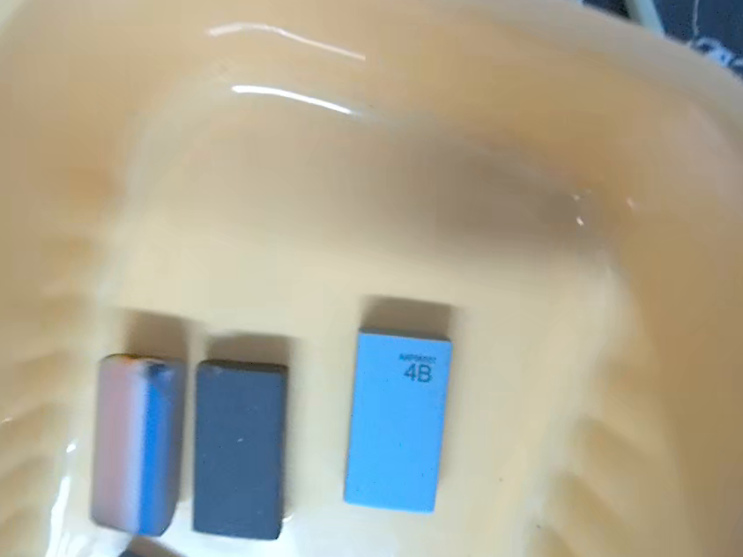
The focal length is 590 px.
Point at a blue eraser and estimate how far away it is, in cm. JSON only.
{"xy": [400, 366], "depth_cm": 15.5}
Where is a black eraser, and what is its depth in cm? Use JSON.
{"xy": [241, 391], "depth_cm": 16.0}
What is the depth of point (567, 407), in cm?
16.3
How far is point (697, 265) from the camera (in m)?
0.126
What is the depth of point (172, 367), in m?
0.161
